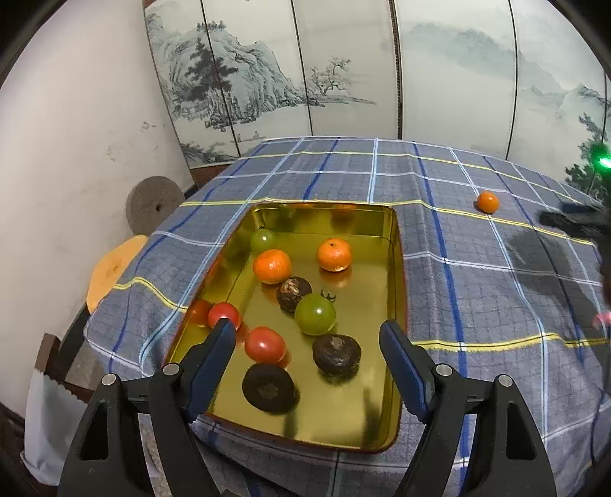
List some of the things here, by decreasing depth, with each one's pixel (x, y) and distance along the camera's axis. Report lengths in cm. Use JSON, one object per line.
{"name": "gray round disc", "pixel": [154, 198], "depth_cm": 128.9}
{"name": "orange round disc", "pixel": [487, 202], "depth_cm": 28.0}
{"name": "green tomato", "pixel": [262, 240], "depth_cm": 26.1}
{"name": "orange round disc", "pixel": [334, 254], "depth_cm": 24.0}
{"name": "orange round disc", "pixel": [272, 266], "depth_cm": 23.4}
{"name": "dark brown mushroom", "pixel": [289, 293], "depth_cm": 21.8}
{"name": "red tomato", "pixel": [219, 311], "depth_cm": 20.4}
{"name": "red tomato", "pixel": [198, 312], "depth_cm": 19.5}
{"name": "green tomato", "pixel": [314, 314], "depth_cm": 18.8}
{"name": "red tomato", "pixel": [262, 344], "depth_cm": 17.8}
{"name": "dark brown mushroom", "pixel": [339, 356], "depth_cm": 16.3}
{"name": "gold rectangular tray", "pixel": [362, 413], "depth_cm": 15.2}
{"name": "dark brown mushroom", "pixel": [269, 388], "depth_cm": 15.1}

